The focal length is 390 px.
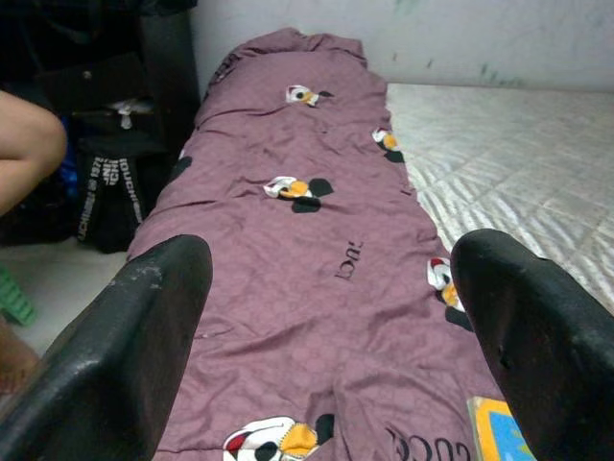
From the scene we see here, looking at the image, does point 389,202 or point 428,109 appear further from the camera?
point 428,109

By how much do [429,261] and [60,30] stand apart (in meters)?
0.930

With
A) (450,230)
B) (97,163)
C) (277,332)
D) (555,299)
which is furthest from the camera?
(97,163)

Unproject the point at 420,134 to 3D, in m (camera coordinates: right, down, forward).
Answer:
(0.289, -0.246, 1.001)

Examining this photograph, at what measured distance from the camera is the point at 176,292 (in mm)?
78

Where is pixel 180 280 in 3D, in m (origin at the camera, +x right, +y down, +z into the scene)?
(-0.026, 0.010, 0.081)

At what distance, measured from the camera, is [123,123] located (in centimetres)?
105.1

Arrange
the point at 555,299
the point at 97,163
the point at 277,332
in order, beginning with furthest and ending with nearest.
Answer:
the point at 97,163
the point at 277,332
the point at 555,299

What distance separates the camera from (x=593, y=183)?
0.839 metres

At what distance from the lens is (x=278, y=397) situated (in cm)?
41.2

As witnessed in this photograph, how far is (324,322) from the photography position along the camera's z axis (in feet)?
1.615

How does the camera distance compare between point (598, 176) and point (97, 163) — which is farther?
point (97, 163)

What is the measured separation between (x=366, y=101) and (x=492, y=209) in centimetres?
49.1

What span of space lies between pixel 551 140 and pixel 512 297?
3.717 ft

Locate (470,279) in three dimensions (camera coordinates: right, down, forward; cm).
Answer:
(3.8, 1.1, 9.1)

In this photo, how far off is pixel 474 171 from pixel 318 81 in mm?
519

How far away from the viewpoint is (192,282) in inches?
3.51

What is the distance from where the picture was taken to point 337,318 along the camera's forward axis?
498mm

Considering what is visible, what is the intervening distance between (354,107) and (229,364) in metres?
0.802

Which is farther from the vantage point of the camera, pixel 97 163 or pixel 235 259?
pixel 97 163

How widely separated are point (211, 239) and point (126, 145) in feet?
1.913

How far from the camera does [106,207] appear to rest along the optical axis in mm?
1077

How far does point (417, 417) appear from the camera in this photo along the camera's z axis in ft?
1.215
